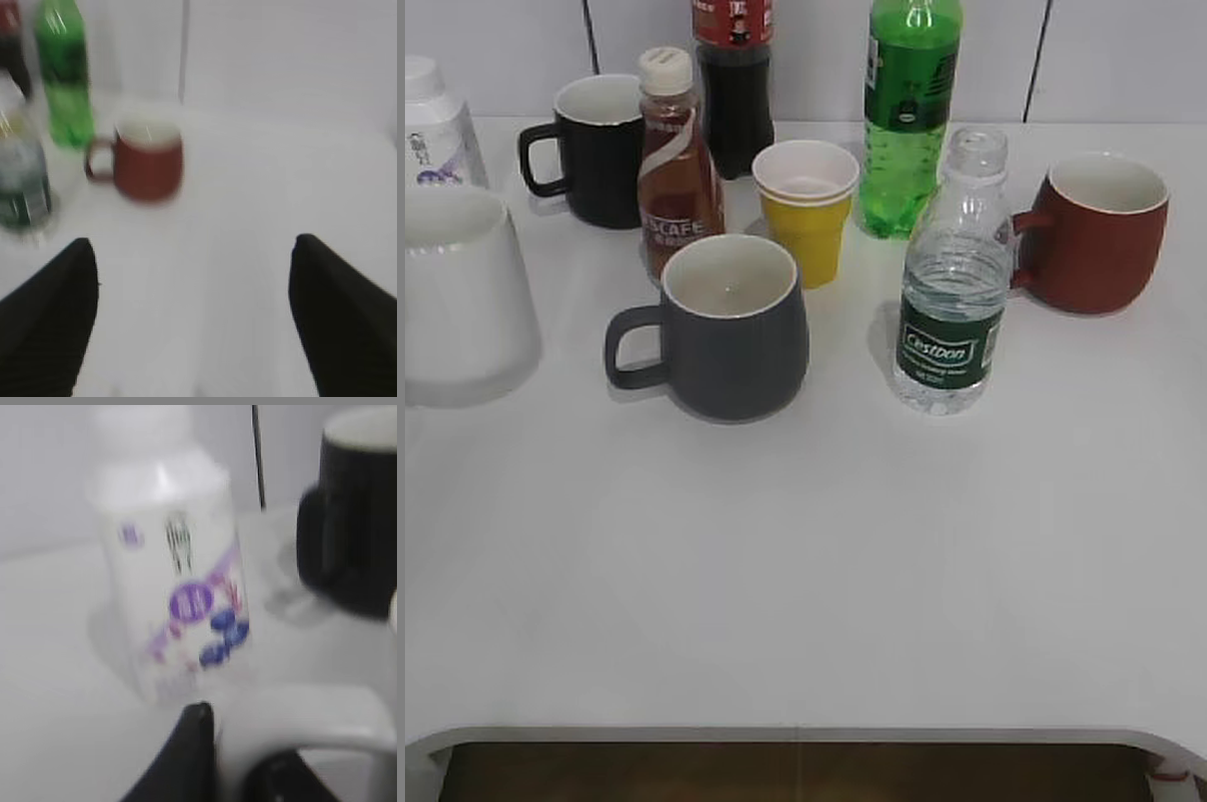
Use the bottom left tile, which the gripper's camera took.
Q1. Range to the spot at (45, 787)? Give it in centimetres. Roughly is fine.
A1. about 21 centimetres

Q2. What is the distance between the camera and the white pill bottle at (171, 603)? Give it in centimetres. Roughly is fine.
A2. about 22 centimetres

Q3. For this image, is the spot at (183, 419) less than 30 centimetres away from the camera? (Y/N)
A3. Y

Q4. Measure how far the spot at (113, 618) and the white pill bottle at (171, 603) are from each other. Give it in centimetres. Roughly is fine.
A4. about 10 centimetres

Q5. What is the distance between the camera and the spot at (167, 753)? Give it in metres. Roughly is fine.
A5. about 0.09 metres

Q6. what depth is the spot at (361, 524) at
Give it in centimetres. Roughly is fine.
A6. about 25 centimetres

